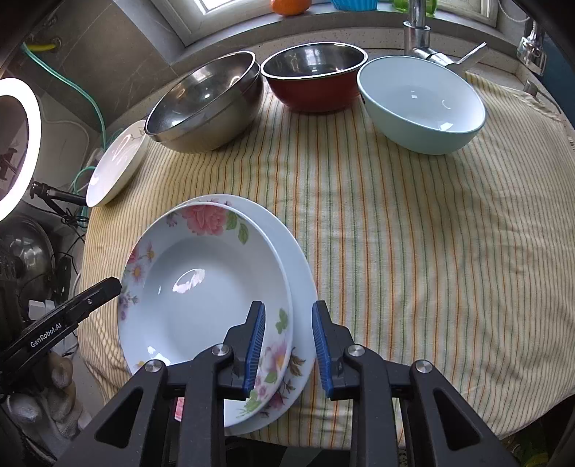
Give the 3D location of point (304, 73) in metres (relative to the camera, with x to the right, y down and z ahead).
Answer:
(0.020, -0.192, 0.218)

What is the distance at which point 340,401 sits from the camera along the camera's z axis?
0.417ft

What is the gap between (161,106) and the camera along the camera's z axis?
22.0 cm

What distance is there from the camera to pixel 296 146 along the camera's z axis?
0.20 meters

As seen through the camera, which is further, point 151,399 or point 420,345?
point 420,345

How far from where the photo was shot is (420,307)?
134mm

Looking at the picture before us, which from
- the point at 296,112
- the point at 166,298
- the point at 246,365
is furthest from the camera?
the point at 296,112

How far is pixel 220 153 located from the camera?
0.23 meters

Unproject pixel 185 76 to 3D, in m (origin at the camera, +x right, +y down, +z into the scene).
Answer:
(-0.216, -0.341, 0.358)

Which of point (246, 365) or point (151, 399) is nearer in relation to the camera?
point (151, 399)

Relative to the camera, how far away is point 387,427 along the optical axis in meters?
0.04

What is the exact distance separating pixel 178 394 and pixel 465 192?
0.765 feet

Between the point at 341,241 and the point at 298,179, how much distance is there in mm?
65

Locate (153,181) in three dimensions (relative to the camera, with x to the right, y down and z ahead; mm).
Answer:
(-181, -74, 261)

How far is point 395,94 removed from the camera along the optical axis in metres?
0.16

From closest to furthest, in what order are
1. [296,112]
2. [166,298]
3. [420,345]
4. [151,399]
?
1. [151,399]
2. [420,345]
3. [166,298]
4. [296,112]

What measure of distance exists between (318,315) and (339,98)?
0.619 ft

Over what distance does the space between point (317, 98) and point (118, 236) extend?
305 millimetres

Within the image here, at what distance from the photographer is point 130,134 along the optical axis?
0.33m

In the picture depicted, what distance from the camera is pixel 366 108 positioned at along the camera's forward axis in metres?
0.15

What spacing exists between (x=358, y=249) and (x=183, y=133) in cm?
18.0

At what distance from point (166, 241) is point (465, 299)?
251 millimetres

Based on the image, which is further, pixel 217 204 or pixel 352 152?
pixel 352 152
